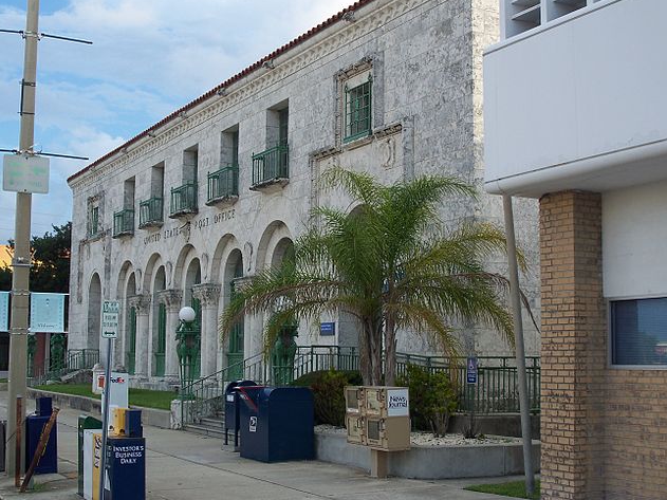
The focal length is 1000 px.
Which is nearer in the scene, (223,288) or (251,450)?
(251,450)

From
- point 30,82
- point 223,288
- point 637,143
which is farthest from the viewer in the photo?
point 223,288

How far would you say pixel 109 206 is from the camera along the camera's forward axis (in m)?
37.6

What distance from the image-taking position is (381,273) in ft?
52.0

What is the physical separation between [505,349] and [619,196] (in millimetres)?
6291

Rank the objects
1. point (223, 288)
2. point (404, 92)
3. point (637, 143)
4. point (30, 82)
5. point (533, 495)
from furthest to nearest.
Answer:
1. point (223, 288)
2. point (404, 92)
3. point (30, 82)
4. point (533, 495)
5. point (637, 143)

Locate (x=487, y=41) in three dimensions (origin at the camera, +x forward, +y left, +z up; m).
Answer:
(18.05, -2.79, 3.76)

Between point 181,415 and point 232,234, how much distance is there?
20.8 feet

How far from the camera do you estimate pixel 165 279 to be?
107 ft

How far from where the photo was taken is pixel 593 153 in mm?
10909

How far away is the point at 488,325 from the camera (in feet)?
57.0

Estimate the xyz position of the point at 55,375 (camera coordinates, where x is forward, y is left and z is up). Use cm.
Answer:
(3961, 1107, -501)

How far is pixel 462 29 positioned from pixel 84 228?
85.8 feet

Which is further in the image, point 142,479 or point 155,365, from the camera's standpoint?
point 155,365

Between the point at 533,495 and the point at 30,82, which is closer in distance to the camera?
the point at 533,495

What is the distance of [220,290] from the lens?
28266 mm

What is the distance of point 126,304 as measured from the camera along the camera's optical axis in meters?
35.8

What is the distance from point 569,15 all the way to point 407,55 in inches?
341

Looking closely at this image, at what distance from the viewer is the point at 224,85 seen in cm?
2779

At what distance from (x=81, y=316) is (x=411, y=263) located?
27.5 metres

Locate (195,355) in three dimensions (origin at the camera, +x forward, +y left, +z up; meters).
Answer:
(28.88, 4.01, -3.06)

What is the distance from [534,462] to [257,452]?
4.66m

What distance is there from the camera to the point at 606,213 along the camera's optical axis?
12.1 m
